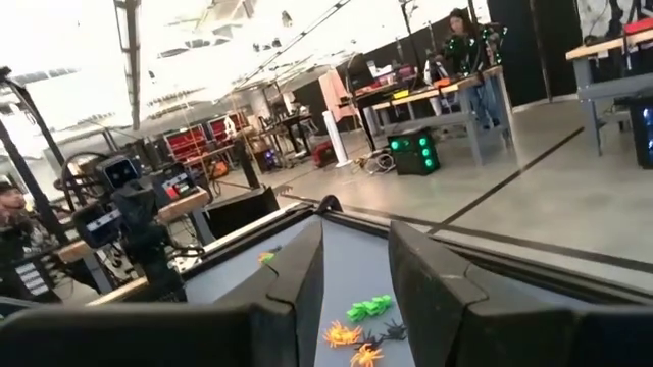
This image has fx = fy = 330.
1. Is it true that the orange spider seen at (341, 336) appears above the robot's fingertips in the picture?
no
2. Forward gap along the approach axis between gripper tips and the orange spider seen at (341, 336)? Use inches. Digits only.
7.6
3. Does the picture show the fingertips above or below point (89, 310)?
above
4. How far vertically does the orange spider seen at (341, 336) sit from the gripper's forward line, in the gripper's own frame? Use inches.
down: 9.3
